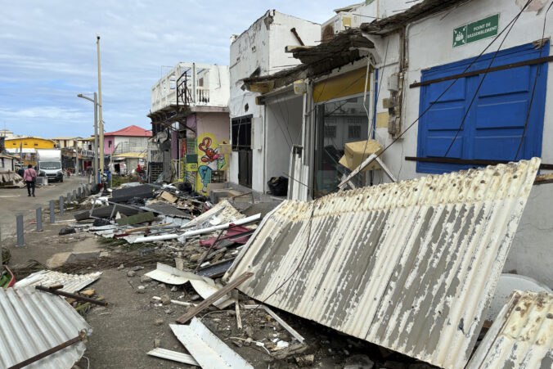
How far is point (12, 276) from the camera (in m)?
5.902
